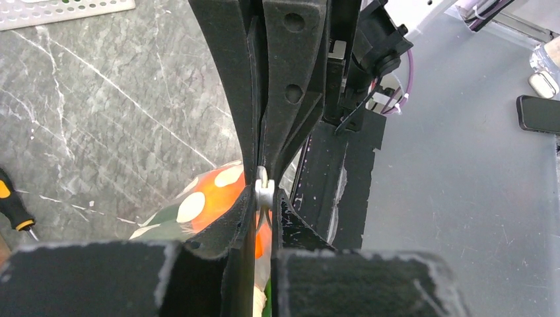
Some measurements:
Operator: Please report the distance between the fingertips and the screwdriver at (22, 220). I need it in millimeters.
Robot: 358
